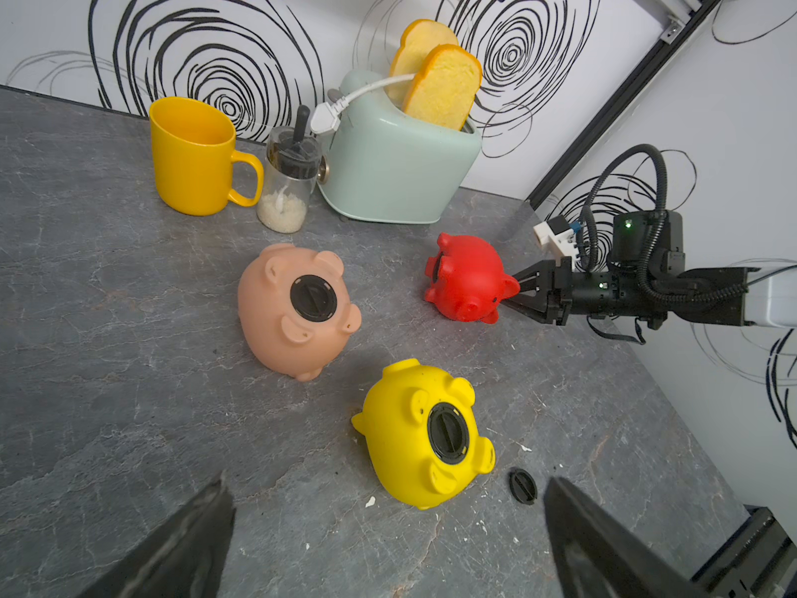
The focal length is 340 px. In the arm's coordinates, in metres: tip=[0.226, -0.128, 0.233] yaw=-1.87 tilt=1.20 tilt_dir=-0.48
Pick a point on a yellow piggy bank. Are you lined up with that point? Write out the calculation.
Yellow piggy bank: pixel (428, 447)
Spot straight below the gripper: (262, 560)
Offset right in the picture ≈ 0.098 m
Offset up in the picture ≈ 0.065 m
Picture right, in the arm's axes = (cos(yaw), sin(yaw)) = (cos(-1.87), sin(-1.87)) = (-0.295, -0.956)
Picture up, in the arm's axes = (-sin(yaw), cos(yaw)) = (0.956, -0.295)
Move = offset right × picture right + offset up × picture up = 0.098 × (-0.295, -0.956) + 0.065 × (0.956, -0.295) = (0.033, -0.113) m
New position = tip + move = (0.226, -0.128) + (0.033, -0.113) = (0.259, -0.241) m
Distance to move = √(0.033² + (-0.113)²) = 0.118 m
Lined up (within 0.02 m)? 0.118 ≥ 0.02, so no
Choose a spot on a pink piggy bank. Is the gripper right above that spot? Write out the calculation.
Pink piggy bank: pixel (298, 314)
Spot straight below the gripper: (262, 560)
Offset right in the picture ≈ -0.018 m (measured parallel to the ground, though from here the point appears right of the landing spot)
Offset up in the picture ≈ 0.153 m
Picture right, in the arm's axes = (cos(yaw), sin(yaw)) = (cos(-1.87), sin(-1.87)) = (-0.295, -0.956)
Picture up, in the arm's axes = (-sin(yaw), cos(yaw)) = (0.956, -0.295)
Move = offset right × picture right + offset up × picture up = -0.018 × (-0.295, -0.956) + 0.153 × (0.956, -0.295) = (0.152, -0.028) m
New position = tip + move = (0.226, -0.128) + (0.152, -0.028) = (0.378, -0.156) m
Distance to move = √(0.152² + (-0.028)²) = 0.155 m
Lined up (within 0.02 m)? 0.155 ≥ 0.02, so no
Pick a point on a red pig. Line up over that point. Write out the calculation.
Red pig: pixel (471, 283)
Spot straight below the gripper: (262, 560)
Offset right in the picture ≈ 0.193 m
Offset up in the picture ≈ 0.277 m
Picture right, in the arm's axes = (cos(yaw), sin(yaw)) = (cos(-1.87), sin(-1.87)) = (-0.295, -0.956)
Picture up, in the arm's axes = (-sin(yaw), cos(yaw)) = (0.956, -0.295)
Move = offset right × picture right + offset up × picture up = 0.193 × (-0.295, -0.956) + 0.277 × (0.956, -0.295) = (0.208, -0.266) m
New position = tip + move = (0.226, -0.128) + (0.208, -0.266) = (0.434, -0.394) m
Distance to move = √(0.208² + (-0.266)²) = 0.338 m
Lined up to begin with (within 0.02 m)? 0.338 ≥ 0.02, so no
